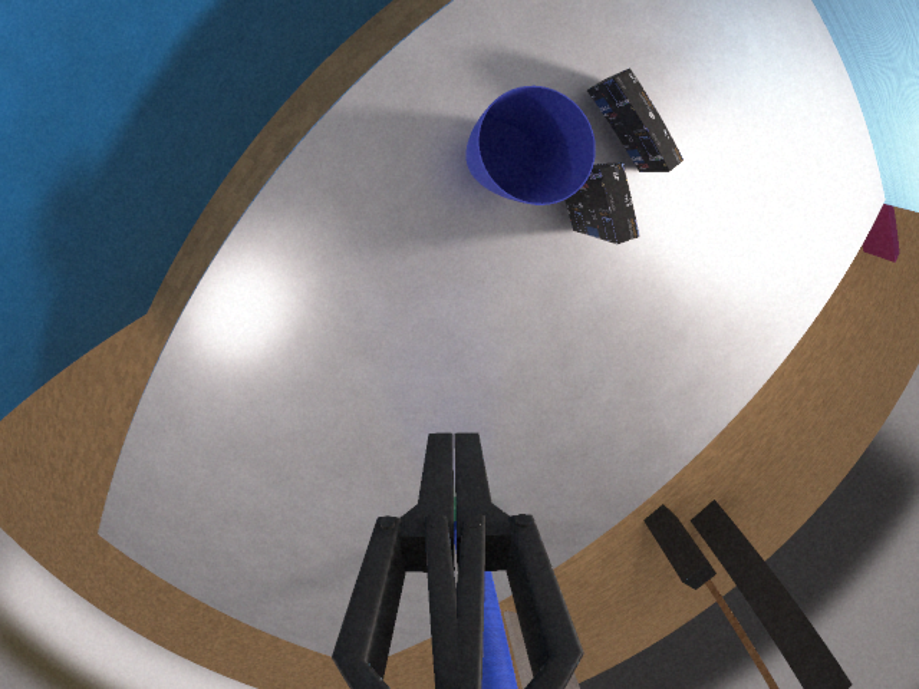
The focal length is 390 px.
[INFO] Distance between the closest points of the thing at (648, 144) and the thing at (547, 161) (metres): 0.082
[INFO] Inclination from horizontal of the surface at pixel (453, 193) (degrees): 0
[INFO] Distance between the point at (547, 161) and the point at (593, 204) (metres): 0.060
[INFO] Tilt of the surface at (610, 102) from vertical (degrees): 0
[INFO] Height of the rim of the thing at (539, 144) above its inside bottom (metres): 0.113
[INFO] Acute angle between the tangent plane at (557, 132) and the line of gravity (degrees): 4
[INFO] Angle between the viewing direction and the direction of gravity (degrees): 24
